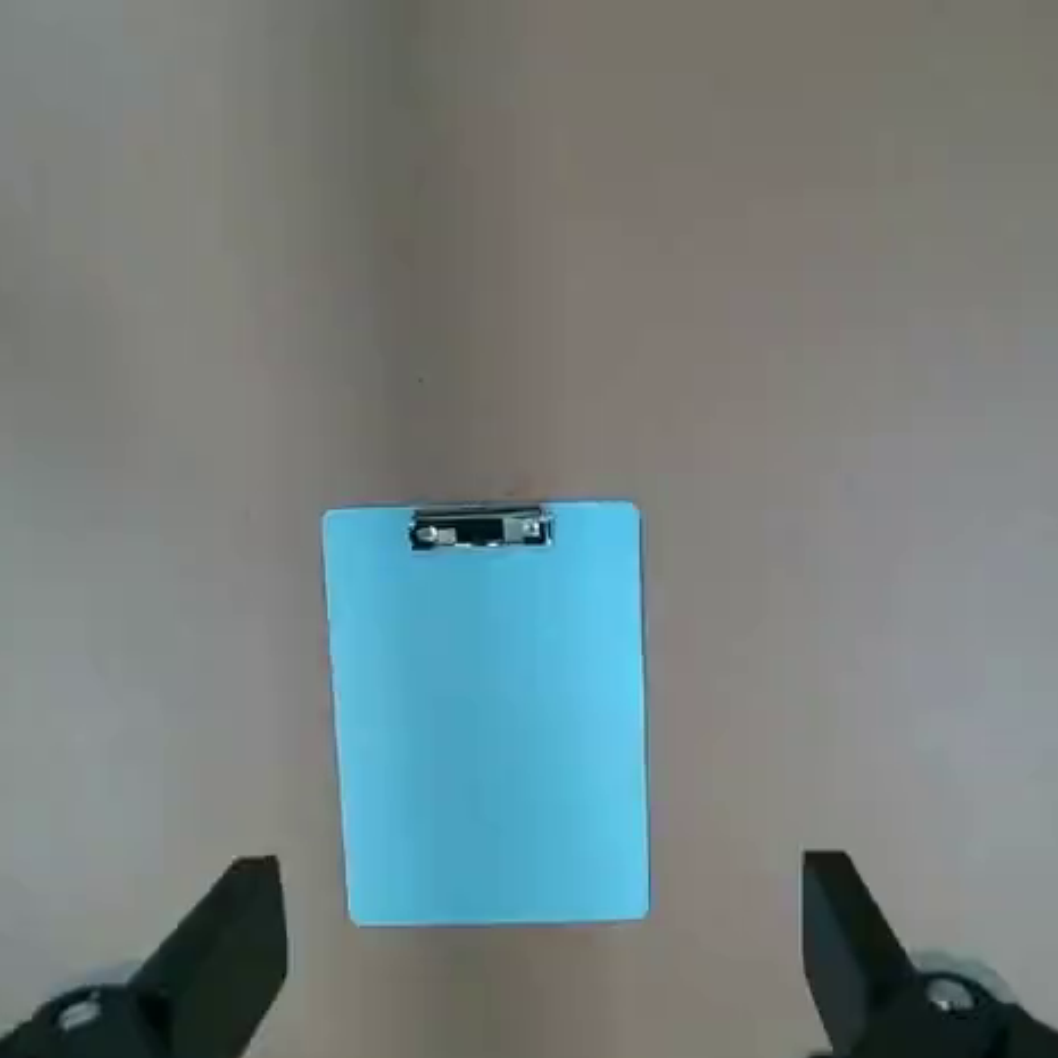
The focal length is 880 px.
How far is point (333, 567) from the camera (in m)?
0.62
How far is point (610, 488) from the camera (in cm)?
61.6
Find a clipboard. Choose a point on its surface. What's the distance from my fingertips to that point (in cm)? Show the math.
Where the fingertips would meet: pixel (550, 858), depth ≈ 15.6 cm
Clipboard: pixel (483, 620), depth ≈ 62.6 cm
Forward = object depth - fingertip depth = 62.6 - 15.6 = 47.0 cm
Right of the fingertips ≈ -7.3 cm
Down from the fingertips ≈ -0.5 cm
Distance = √(forward² + right² + down²) = √(47.0² + (-7.3)² + (-0.5)²) = 47.6 cm
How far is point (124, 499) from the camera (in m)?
0.62
